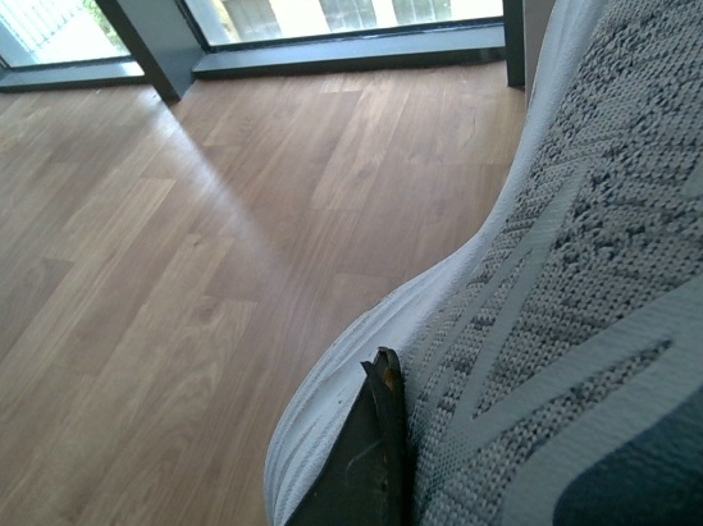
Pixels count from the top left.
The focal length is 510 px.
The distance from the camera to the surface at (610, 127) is 85 mm.
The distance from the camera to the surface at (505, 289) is 80 mm.
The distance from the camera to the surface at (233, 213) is 1021 mm.
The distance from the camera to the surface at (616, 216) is 71 mm.
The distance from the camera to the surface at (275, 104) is 1249 mm.
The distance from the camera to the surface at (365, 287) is 791 mm.
